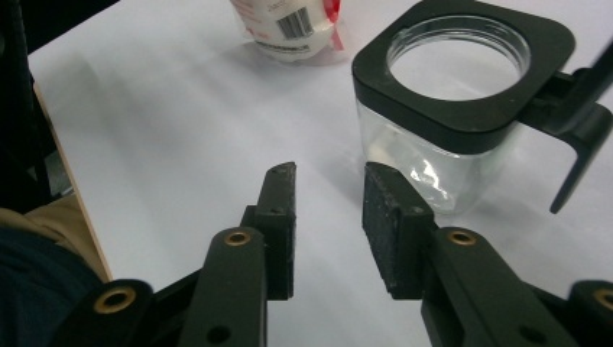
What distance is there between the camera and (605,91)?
0.309ft

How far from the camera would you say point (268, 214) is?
0.247 ft

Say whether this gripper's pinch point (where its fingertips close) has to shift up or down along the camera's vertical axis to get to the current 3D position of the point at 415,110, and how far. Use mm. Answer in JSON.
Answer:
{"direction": "up", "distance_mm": 31}

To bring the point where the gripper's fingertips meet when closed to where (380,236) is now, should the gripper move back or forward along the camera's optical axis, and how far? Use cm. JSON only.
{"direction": "back", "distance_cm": 2.5}

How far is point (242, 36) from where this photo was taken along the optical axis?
0.328 metres

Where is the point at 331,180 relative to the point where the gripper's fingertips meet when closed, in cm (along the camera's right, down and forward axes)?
(0.9, -0.2, 10.0)

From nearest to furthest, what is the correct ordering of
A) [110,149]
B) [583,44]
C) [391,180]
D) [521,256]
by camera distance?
1. [391,180]
2. [521,256]
3. [583,44]
4. [110,149]

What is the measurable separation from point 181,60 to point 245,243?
12.61 inches

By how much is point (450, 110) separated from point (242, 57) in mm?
241

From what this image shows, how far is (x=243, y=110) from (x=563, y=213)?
0.753 feet

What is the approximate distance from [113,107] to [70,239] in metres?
0.138

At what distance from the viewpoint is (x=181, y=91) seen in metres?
0.305

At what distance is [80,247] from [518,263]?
30.2cm

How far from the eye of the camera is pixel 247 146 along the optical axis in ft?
0.811

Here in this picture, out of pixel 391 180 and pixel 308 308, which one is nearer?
pixel 391 180

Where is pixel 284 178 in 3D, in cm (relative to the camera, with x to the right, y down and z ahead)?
(-0.7, 0.2, 9.5)

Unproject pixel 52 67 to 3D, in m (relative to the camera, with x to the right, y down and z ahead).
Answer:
(-0.319, -0.134, 0.393)

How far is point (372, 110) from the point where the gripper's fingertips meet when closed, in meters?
0.055

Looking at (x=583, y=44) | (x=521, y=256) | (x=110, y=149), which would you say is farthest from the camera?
(x=110, y=149)

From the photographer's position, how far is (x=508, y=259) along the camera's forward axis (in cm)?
16.1

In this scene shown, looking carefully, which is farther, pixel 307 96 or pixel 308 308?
pixel 307 96

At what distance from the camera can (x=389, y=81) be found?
0.440 feet

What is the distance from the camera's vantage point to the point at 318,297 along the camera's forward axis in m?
0.175

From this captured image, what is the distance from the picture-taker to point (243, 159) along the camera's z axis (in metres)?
0.242

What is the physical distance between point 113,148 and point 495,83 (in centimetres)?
32.1

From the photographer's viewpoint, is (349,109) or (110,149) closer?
(349,109)

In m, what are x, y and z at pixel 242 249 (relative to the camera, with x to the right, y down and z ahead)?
(-0.013, 0.016, 0.066)
